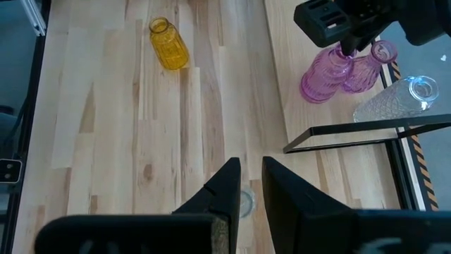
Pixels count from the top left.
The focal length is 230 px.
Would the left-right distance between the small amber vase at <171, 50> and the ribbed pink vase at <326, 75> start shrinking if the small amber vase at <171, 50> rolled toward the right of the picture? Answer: yes
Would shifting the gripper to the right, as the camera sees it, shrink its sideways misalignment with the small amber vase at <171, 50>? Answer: no
